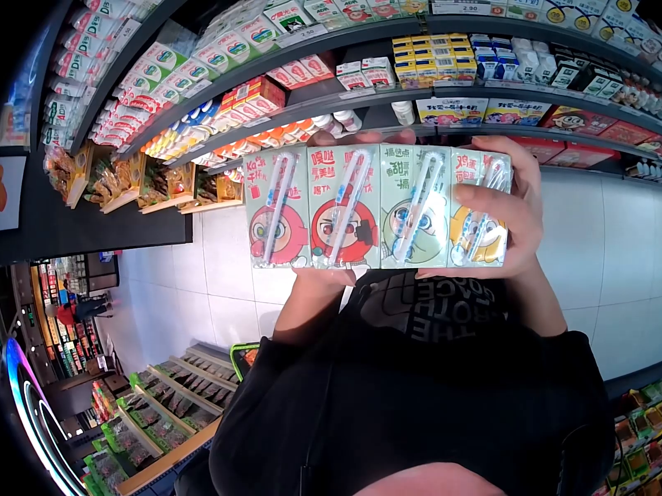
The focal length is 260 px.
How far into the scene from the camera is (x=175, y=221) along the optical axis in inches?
73.08

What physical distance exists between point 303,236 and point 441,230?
0.10 m

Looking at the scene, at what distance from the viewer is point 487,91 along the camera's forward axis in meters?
0.49

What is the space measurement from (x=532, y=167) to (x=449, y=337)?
17.7cm

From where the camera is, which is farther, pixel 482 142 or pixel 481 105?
pixel 481 105

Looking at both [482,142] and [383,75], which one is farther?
[383,75]

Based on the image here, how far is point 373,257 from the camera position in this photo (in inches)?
7.01

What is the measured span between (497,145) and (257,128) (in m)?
0.84

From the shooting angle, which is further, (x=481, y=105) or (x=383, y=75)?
(x=481, y=105)

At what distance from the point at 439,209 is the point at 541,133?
93.6cm

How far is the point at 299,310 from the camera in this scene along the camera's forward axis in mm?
331

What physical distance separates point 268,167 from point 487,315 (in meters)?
0.27

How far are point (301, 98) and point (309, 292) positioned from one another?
62.4 cm

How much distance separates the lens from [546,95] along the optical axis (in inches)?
15.84

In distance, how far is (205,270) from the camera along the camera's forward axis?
73.74 inches

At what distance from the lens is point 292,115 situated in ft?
2.40

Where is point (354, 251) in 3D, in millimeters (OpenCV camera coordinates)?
(16, 3, 177)

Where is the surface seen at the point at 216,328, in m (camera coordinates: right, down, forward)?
(-0.974, 0.657, 1.900)

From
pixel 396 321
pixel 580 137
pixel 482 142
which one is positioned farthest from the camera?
pixel 580 137

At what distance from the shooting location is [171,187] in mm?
1224

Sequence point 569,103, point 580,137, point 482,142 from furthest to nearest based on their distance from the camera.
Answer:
point 580,137, point 569,103, point 482,142

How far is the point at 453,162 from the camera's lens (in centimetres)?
15.5

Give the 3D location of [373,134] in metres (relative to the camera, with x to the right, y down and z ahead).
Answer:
(0.028, -0.080, 0.165)
